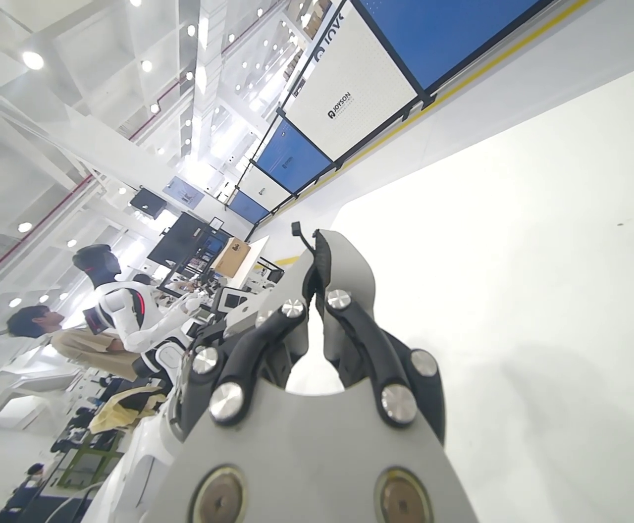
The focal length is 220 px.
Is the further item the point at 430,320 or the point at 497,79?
the point at 497,79

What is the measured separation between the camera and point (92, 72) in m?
2.91

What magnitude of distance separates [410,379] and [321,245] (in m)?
0.07

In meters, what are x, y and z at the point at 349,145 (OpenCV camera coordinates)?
(0.219, -1.301, 2.852)

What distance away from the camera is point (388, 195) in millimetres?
541

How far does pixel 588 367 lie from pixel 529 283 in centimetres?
8.1

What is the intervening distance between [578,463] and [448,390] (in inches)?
3.82

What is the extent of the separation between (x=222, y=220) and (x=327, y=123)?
2871 millimetres

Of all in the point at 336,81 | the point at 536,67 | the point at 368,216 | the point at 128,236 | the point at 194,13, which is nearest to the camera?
the point at 368,216

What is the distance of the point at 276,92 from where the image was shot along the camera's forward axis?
15.762ft

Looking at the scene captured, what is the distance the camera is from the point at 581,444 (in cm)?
15.5

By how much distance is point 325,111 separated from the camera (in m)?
2.60

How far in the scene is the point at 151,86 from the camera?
3695 mm

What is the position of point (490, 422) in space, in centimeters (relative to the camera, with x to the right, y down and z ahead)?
(14.2, 15.9, 19.9)

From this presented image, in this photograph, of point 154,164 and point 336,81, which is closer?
point 336,81

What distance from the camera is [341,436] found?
2.05 inches

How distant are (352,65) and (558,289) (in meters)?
2.64

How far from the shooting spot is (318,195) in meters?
3.29

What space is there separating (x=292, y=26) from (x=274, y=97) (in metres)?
1.26

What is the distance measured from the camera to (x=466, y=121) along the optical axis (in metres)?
1.57

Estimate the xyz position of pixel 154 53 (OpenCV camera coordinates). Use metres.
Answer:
(-2.747, -2.955, 3.383)

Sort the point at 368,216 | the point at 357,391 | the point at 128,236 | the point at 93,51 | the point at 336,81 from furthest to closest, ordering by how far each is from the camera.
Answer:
the point at 128,236
the point at 93,51
the point at 336,81
the point at 368,216
the point at 357,391

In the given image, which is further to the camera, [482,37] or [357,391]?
[482,37]
